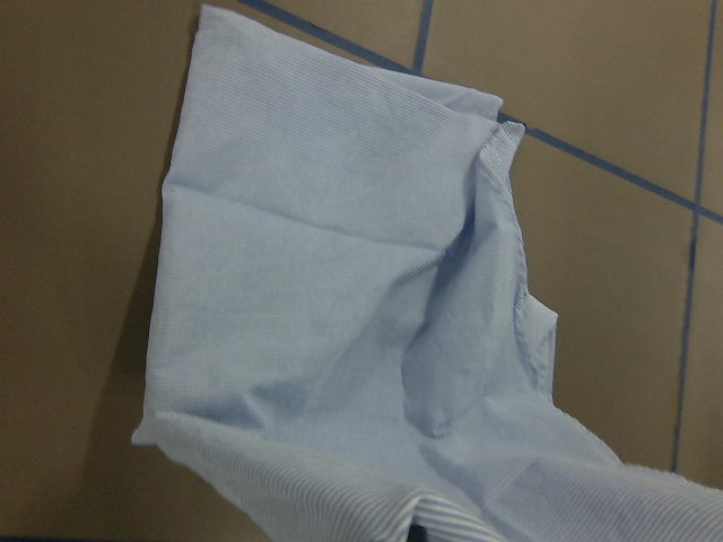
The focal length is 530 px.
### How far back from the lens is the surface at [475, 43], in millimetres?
497mm

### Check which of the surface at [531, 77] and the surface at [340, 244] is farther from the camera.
the surface at [531, 77]

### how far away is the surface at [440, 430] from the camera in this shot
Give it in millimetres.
426mm

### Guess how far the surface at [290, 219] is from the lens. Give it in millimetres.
387mm

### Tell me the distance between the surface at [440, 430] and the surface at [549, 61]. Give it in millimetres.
385mm

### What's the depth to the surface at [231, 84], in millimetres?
381mm

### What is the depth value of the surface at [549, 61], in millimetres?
538mm

